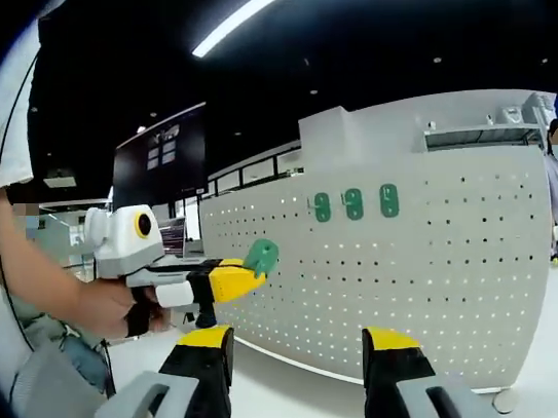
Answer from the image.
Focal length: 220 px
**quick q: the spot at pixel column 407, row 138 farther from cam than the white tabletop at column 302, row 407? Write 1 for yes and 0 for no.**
1

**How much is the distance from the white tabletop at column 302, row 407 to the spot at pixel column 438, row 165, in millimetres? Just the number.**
409

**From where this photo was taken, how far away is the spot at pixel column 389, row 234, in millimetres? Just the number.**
260

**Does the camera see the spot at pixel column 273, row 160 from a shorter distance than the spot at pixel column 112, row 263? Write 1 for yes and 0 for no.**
0

